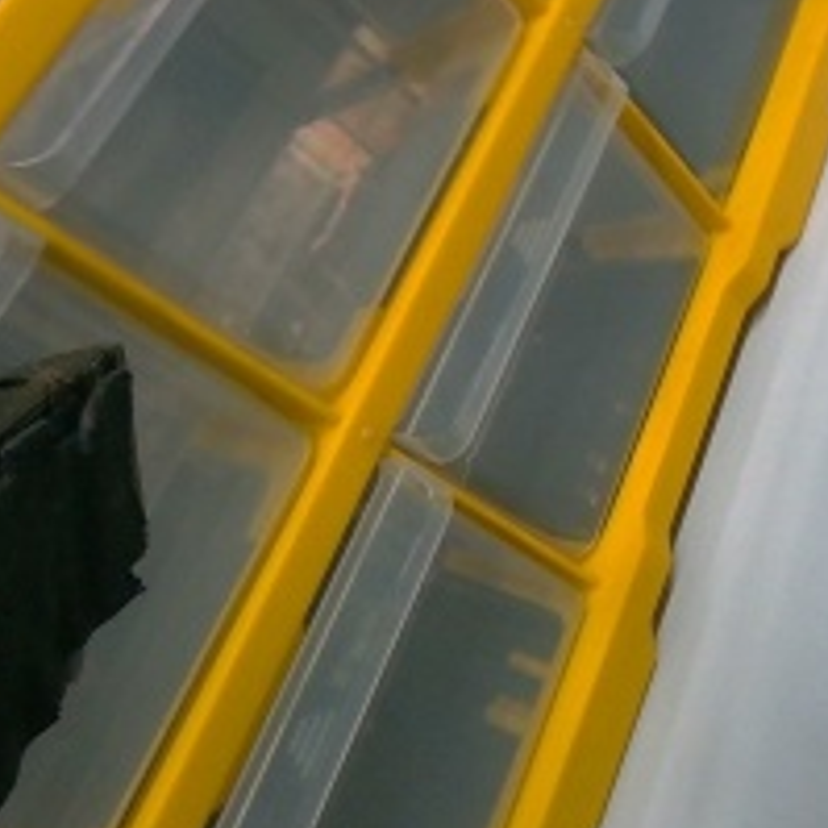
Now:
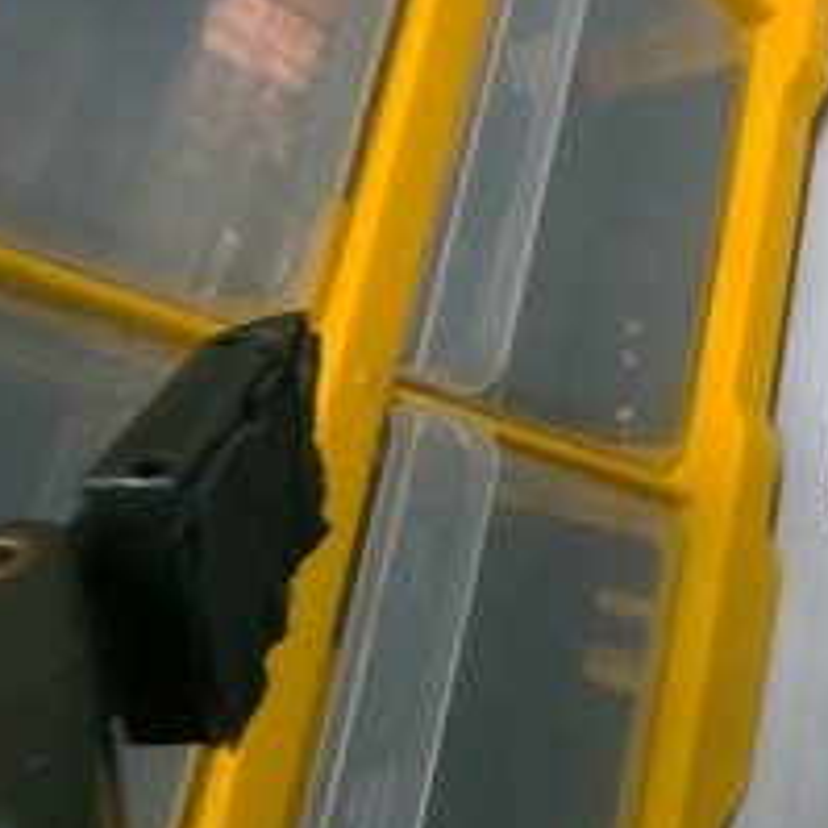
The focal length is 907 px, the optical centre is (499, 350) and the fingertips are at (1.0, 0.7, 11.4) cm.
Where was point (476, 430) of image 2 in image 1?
[440, 491]
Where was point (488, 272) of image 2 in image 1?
[472, 375]
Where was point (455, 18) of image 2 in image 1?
[483, 191]
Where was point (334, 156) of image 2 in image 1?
[378, 273]
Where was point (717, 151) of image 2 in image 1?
[668, 322]
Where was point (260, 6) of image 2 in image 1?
[343, 143]
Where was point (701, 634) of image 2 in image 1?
[580, 695]
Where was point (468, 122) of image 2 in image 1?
[478, 269]
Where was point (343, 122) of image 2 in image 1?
[389, 250]
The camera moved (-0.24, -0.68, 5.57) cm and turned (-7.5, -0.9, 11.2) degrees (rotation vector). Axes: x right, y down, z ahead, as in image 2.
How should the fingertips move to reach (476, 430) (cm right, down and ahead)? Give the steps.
In image 1: (440, 491)
Lens distortion: small
With the camera's turn undone = (440, 491) rotated by (7.5, 0.9, -11.2) degrees = (472, 379)
Parallax in y = 379 - 430 = -51 px
Pixels from centre = 379 - 350 = 29 px
Depth = (focal length * move down - pixels from centre * move ahead) / parallax = (907 * (-0.68) - 29 * 5.57) / (-51) = (-616.76 - 161.53) / (-51) = -778.29 / (-51) = 15.3 cm
Right of the camera = (x - centre x) * depth / focal length = (476 - 499) * 15.3 / 907 = -0.4 cm
Down from the camera = (y - centre y) * depth / focal length = (430 - 350) * 15.3 / 907 = 1.3 cm
From the fingertips = (right, down, depth) - fingertips = (-0.4, 1.3, 15.3) - (1.0, 0.7, 11.4) = (-1.4, 0.6, 3.9) cm
If I closed now, would that point be between the fingertips? no
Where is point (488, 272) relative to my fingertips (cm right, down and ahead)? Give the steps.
In image 1: (472, 375)
Lens distortion: small, but the point shifts too little to triangulate reliably
Depth: about 15.3 cm
Right of the camera = (x - centre x) * depth / focal length = (488 - 499) * 15.3 / 907 = -0.2 cm
Down from the camera = (y - centre y) * depth / focal length = (272 - 350) * 15.3 / 907 = -1.3 cm
From the fingertips = (right, down, depth) - fingertips = (-0.2, -1.3, 15.3) - (1.0, 0.7, 11.4) = (-1.2, -2.0, 3.9) cm
If I closed now, would that point be between the fingertips? no
